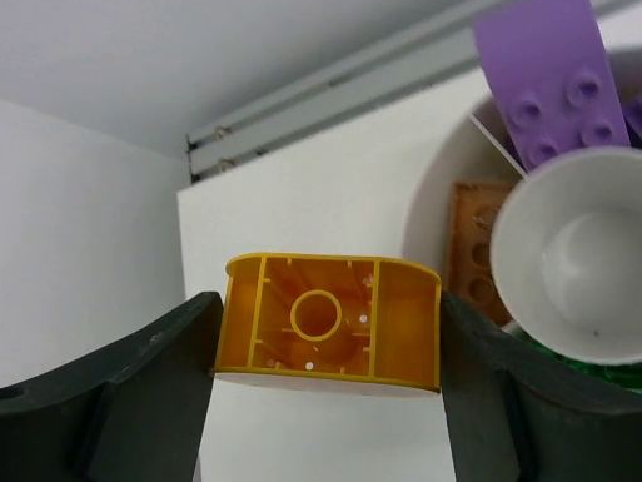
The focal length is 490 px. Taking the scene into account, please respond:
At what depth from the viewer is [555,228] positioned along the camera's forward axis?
6.21 inches

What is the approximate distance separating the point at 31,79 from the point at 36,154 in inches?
2.53

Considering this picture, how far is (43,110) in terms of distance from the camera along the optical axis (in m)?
0.43

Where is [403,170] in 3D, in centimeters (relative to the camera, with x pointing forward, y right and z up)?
(30.4, 5.1, 4.4)

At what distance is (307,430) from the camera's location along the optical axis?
12.35 inches

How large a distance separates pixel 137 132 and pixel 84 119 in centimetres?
4.5

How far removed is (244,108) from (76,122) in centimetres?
15.8

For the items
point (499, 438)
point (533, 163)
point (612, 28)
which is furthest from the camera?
point (612, 28)

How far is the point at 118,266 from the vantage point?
1.504 ft

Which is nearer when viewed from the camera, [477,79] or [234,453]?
[477,79]

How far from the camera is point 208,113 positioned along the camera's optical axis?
1.460 ft

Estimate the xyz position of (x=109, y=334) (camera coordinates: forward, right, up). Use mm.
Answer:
(435, -185, -82)

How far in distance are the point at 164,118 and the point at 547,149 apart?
0.38 metres

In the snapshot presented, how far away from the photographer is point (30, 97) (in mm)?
404

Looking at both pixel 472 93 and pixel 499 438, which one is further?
pixel 472 93

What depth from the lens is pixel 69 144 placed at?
0.44 m

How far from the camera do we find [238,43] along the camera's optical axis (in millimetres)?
359

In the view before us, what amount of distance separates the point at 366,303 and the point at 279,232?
0.23 m

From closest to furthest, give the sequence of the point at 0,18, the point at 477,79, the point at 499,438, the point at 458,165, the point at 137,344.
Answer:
the point at 499,438
the point at 137,344
the point at 458,165
the point at 477,79
the point at 0,18

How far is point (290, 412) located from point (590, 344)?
0.738 feet

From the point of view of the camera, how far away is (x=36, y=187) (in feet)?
1.35

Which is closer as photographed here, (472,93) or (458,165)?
(458,165)

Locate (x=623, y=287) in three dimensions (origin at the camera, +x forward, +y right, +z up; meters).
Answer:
(0.146, 0.093, -0.014)
